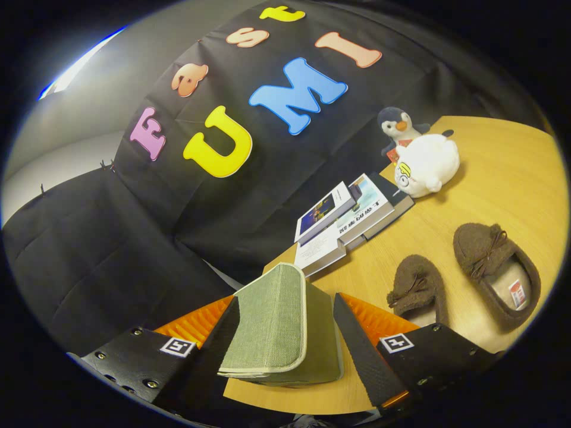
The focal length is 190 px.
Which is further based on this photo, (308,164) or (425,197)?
(308,164)

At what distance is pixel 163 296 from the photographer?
72.4 cm

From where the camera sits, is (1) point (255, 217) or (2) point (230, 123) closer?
(2) point (230, 123)

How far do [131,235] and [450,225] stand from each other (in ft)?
4.164

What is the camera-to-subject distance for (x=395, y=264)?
0.347m

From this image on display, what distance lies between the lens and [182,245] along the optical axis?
1.022m

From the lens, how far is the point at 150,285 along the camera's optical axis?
28.12 inches

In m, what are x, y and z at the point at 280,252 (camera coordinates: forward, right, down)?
(1.016, -0.027, 0.237)

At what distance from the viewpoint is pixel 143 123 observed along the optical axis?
0.783 metres

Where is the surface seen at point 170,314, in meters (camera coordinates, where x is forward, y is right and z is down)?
(0.685, -0.546, 0.535)

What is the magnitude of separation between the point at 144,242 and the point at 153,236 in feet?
0.258

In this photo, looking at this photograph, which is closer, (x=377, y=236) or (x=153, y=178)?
(x=377, y=236)

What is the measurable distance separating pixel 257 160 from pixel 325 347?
81.2 cm

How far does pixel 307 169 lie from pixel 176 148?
2.201 feet

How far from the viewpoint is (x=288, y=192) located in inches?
34.77

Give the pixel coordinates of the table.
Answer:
(501, 178)

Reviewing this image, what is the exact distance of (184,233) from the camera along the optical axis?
1.042 metres

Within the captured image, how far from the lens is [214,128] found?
0.784 metres
